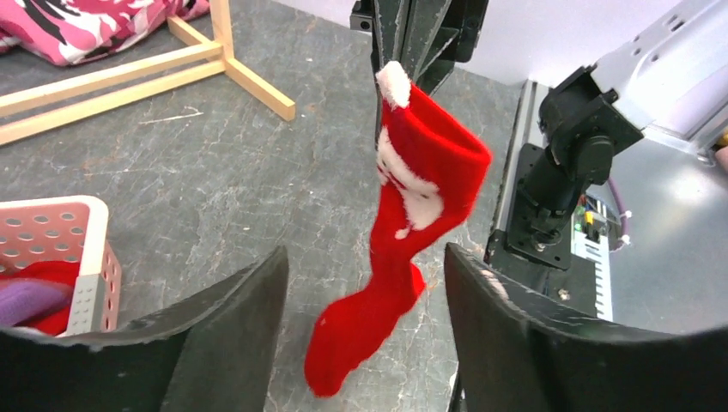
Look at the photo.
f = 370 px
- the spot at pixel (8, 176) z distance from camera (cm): 34.6
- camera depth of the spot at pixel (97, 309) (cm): 21.0
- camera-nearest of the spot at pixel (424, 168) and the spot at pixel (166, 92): spot at pixel (424, 168)
